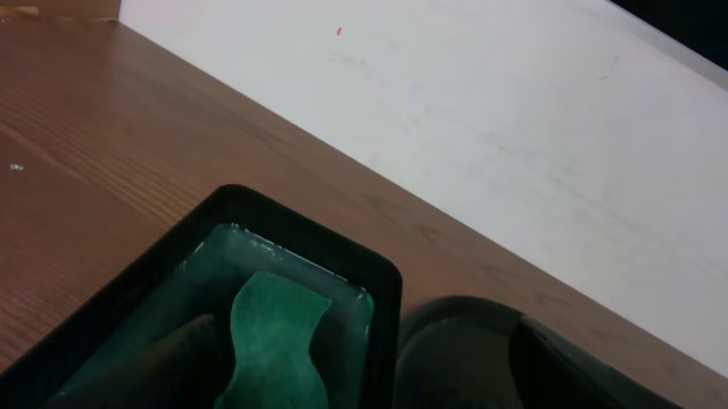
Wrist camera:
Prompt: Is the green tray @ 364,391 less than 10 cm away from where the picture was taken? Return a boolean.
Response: false

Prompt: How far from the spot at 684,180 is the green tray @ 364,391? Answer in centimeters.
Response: 54.8 cm

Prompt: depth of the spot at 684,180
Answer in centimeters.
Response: 52.4 cm

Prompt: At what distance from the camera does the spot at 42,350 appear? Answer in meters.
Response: 0.194 m

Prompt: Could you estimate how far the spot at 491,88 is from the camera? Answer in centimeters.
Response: 51.9 cm

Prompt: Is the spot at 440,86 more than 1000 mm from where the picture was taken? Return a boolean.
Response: false

